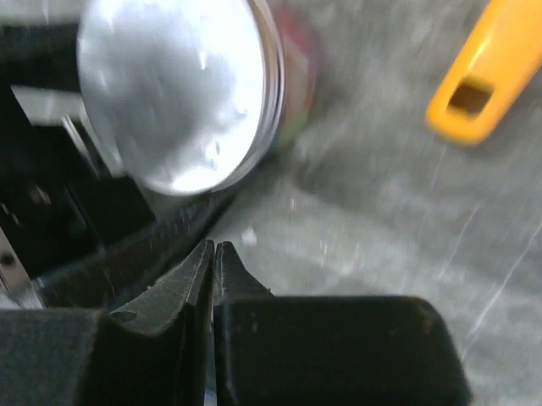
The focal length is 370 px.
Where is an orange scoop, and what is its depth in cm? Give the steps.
Position in the image: (521, 27)
Edge pixels: (470, 36), (528, 80)
Size in pixels = sqrt((528 - 470)**2 + (80 - 36)**2) = 73 px
True size ~ 2.2 cm
Distance from the camera = focal length * true size / size in pixels = 370 * 2.2 / 73 = 11.2 cm
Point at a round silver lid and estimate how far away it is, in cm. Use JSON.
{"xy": [172, 76], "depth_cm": 12.4}
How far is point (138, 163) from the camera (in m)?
0.144
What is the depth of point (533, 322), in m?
0.156
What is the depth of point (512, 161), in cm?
14.2
